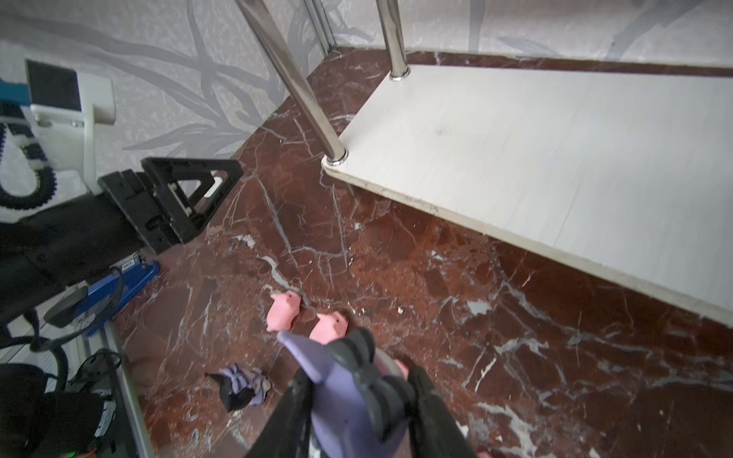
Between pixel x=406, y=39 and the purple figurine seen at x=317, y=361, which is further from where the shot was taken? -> Pixel x=406, y=39, it's more distant.
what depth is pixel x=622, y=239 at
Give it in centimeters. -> It's 18.7 centimeters away.
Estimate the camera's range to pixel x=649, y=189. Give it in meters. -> About 0.195 meters from the camera.
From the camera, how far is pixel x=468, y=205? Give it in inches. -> That's 9.5 inches.
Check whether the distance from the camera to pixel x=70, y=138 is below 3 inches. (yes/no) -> no
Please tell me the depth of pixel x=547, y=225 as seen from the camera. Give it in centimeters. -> 20.8 centimeters or so.
